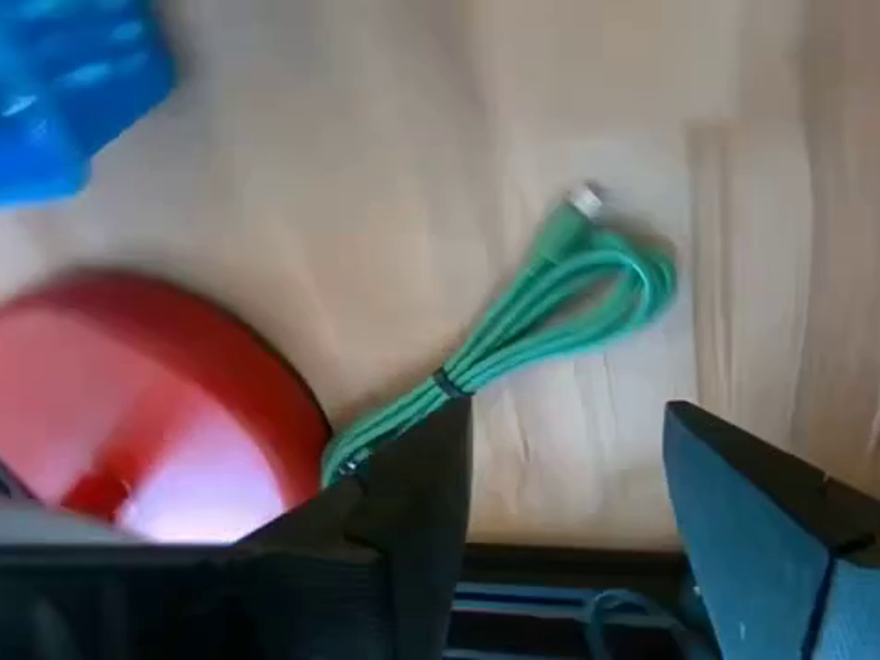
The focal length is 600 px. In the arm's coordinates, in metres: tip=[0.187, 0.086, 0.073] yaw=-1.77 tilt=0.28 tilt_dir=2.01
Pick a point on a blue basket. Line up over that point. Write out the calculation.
Blue basket: pixel (48, 66)
Where the gripper would land: (613, 277)
Gap right in the image ≈ -0.122 m
Gap up in the image ≈ 0.058 m
Image right, in the arm's axes = (cos(yaw), sin(yaw)) = (cos(-1.77), sin(-1.77)) = (-0.198, -0.980)
Image up, in the arm's axes = (-sin(yaw), cos(yaw)) = (0.980, -0.198)
Move = gap right × image right + gap up × image up = -0.122 × (-0.198, -0.980) + 0.058 × (0.980, -0.198) = (0.081, 0.108) m
Goal = tip + move = (0.187, 0.086) + (0.081, 0.108) = (0.268, 0.194) m
Length of the move = √(0.081² + 0.108²) = 0.135 m
Lined up before moving (within 0.02 m)? 0.135 ≥ 0.02, so no
